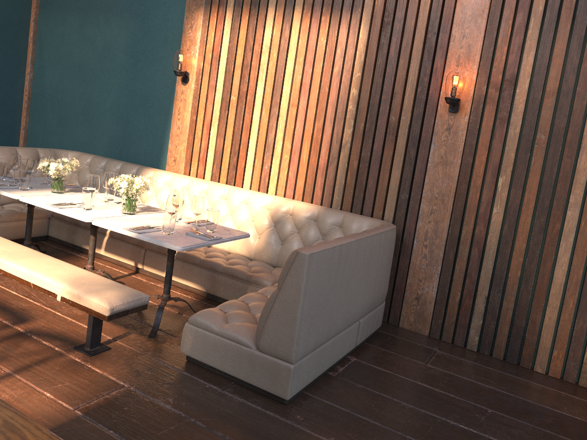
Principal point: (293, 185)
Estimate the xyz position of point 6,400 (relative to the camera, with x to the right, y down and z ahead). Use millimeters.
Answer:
(-1371, 1025, 2418)

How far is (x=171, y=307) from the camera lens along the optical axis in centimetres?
388

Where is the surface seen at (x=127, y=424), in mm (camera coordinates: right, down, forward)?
(-778, 1118, 2377)

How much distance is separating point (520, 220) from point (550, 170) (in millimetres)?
416

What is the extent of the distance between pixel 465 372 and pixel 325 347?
116cm

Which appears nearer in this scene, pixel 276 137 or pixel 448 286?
pixel 448 286

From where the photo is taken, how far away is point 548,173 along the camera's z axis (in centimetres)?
363

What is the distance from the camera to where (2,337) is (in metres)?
3.03

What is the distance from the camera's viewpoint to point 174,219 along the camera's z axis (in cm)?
333

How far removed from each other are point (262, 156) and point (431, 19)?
75.0 inches

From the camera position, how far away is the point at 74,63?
6.16 metres

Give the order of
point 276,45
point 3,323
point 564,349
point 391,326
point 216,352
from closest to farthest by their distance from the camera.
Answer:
point 216,352
point 3,323
point 564,349
point 391,326
point 276,45

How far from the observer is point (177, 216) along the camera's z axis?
3824mm

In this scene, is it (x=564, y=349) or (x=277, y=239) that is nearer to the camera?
(x=564, y=349)

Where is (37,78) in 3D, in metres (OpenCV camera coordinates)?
(-3.29, -1.38, 6.52)

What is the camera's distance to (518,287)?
12.5ft

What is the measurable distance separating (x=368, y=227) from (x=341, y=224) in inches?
9.4

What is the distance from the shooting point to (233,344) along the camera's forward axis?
113 inches

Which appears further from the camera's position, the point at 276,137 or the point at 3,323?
the point at 276,137

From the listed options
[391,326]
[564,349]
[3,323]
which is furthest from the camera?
[391,326]

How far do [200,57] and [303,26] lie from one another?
1185mm

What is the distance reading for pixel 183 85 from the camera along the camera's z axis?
5277 millimetres

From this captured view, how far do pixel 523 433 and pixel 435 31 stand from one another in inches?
112
